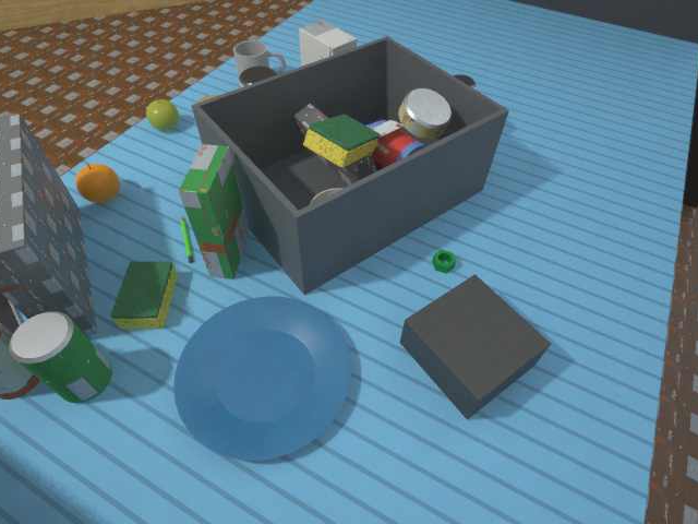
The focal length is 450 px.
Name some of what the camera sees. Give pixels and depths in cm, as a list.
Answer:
- can (61, 357): 50.9 cm
- sponge (340, 140): 64.0 cm

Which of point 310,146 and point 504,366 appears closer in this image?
point 504,366

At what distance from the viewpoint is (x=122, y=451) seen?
551 millimetres

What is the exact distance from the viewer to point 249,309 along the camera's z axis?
66.2 cm

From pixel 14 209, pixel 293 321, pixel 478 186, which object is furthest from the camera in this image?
pixel 478 186

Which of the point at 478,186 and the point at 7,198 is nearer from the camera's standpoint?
the point at 7,198

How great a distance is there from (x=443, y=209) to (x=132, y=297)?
51.8 cm

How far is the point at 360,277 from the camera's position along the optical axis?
2.361 feet

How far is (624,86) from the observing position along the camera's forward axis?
3.571ft

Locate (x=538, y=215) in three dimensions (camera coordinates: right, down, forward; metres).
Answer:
(0.339, -0.083, 0.813)

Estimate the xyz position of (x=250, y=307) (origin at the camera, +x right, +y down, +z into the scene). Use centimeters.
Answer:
(-14.3, 6.6, 66.3)

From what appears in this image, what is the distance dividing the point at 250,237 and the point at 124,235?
210mm

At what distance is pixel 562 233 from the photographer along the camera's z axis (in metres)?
0.788

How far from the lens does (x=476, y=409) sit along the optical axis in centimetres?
56.5

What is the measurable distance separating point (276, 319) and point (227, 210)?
171 mm

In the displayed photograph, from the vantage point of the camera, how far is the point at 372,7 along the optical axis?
4.378ft

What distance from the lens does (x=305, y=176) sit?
0.862 metres

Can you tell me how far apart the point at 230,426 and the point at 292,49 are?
96.2 centimetres
